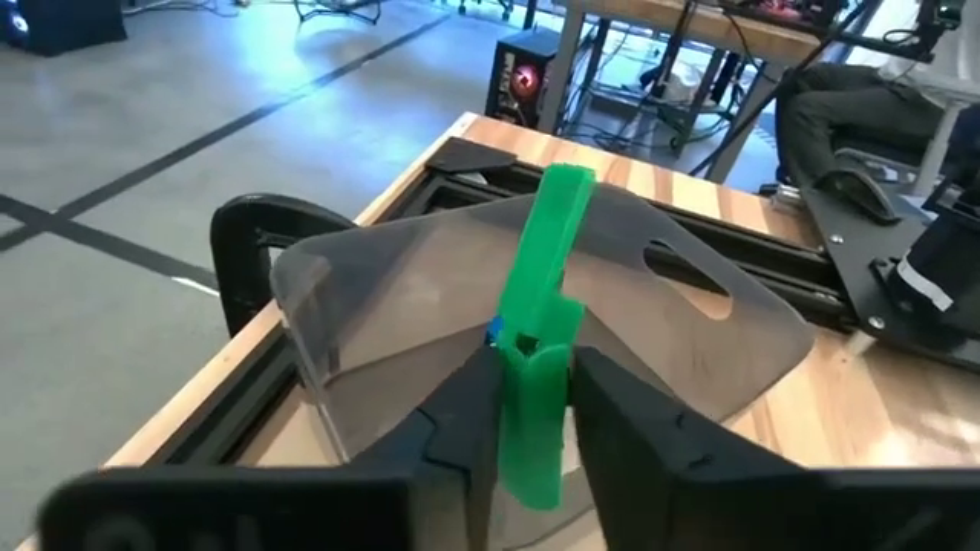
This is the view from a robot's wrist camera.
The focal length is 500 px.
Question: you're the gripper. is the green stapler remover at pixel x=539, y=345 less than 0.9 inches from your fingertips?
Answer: yes

